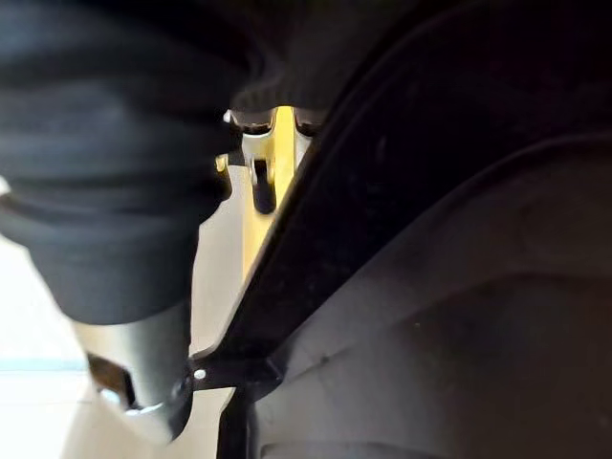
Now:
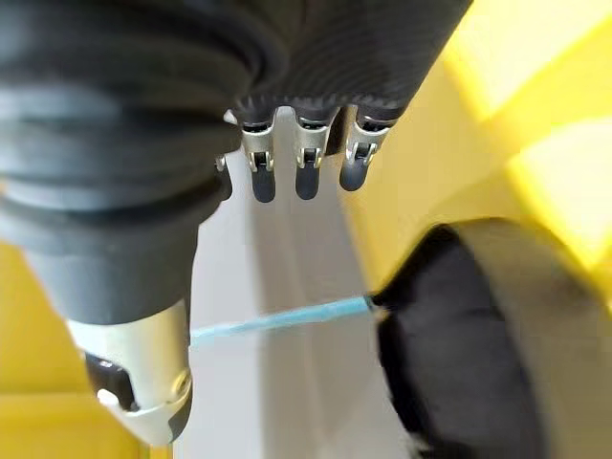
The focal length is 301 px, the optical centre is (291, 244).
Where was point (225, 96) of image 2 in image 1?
on the gripper
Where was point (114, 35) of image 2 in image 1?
on the gripper
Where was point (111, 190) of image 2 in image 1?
on the gripper
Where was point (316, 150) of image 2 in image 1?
moved
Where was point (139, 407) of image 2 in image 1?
on the gripper
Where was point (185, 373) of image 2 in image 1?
on the gripper
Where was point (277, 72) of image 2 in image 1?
on the gripper
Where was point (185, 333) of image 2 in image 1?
on the gripper
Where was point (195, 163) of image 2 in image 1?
on the gripper
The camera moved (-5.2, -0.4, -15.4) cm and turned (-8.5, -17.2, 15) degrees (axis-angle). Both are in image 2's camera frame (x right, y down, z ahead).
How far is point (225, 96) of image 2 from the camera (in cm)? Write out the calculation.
In image 1: it moves with the camera, so can't triangulate
Estimated depth ≈ 5.9 cm
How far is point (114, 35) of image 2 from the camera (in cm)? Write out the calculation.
In image 1: it moves with the camera, so can't triangulate
Estimated depth ≈ 4.1 cm
